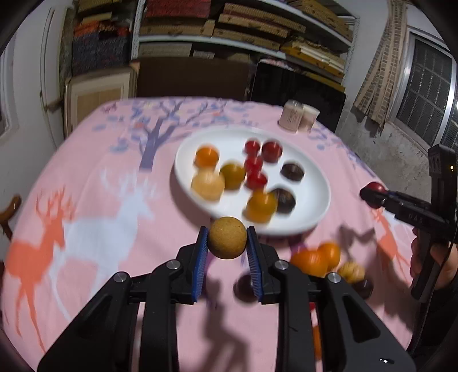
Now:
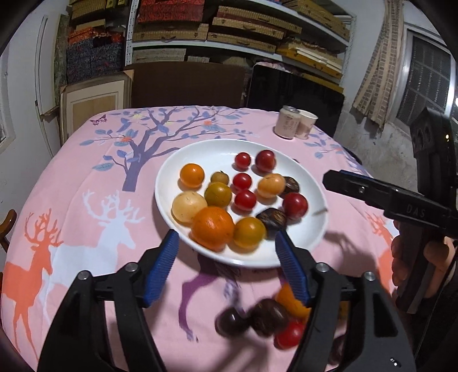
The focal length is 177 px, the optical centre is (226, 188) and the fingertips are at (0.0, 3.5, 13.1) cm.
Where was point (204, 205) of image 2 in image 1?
[222, 183]
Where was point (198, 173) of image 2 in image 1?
[214, 155]
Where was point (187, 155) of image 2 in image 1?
[201, 141]
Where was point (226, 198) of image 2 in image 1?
[239, 177]
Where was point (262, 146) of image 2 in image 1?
[268, 135]
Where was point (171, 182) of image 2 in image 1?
[188, 163]
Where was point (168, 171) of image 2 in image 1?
[184, 153]
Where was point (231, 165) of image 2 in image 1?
[241, 150]
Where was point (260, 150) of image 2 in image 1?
[267, 139]
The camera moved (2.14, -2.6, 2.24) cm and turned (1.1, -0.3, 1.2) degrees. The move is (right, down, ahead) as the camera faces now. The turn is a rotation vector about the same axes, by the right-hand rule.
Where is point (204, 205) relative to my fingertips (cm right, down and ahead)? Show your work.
Same point in image 1: (222, 183)
Lens distortion: small
Without the rotation = (222, 183) rotated by (-1.1, 0.3, -1.2) degrees = (223, 186)
Disparity in x = 223 - 204 = 19 px
Pixels from centre = 223 - 226 = -3 px
Depth = (focal length × move right - pixels from centre × move ahead) / disparity = (177 × 2.14 - (-3) × 2.24) / 19 = (378.78 - (-6.72)) / 19 = 385.5 / 19 = 20.3 cm
Right of the camera = (x - centre x) × depth / focal length = (204 - 226) × 20.3 / 177 = -2.5 cm
Down from the camera = (y - centre y) × depth / focal length = (205 - 188) × 20.3 / 177 = 1.9 cm
From the fingertips = (right, down, depth) - fingertips = (-2.5, 1.9, 20.3) - (0.0, 3.5, 13.1) = (-2.5, -1.6, 7.2) cm
Between the fingers? no
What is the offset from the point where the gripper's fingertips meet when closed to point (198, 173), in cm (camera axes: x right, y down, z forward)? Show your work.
Same point in image 1: (214, 155)
Lens distortion: small
Without the rotation = (214, 155) rotated by (-1.1, 0.3, -1.2) degrees = (214, 159)
Disparity in x = 214 - 198 = 16 px
Pixels from centre = 214 - 226 = -12 px
Depth = (focal length × move right - pixels from centre × move ahead) / disparity = (177 × 2.14 - (-12) × 2.24) / 16 = (378.78 - (-26.88)) / 16 = 405.66 / 16 = 25.4 cm
Right of the camera = (x - centre x) × depth / focal length = (198 - 226) × 25.4 / 177 = -4.0 cm
Down from the camera = (y - centre y) × depth / focal length = (173 - 188) × 25.4 / 177 = -2.2 cm
From the fingertips = (right, down, depth) - fingertips = (-4.0, -2.2, 25.4) - (0.0, 3.5, 13.1) = (-4.0, -5.7, 12.3) cm
Between the fingers? no
